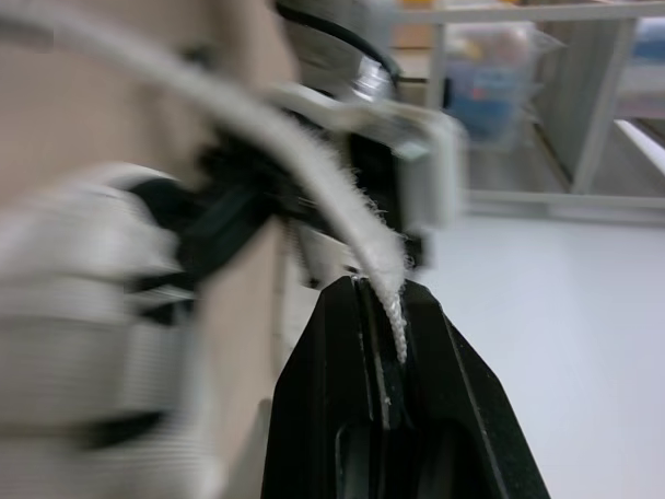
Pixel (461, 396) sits 0.06 metres from the camera.
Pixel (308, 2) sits 0.23 metres from the camera.
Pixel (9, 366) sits 0.09 metres from the camera.
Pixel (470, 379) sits 0.06 metres from the camera.
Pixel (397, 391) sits 0.06 metres from the camera.
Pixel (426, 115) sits 0.16 metres from the camera.
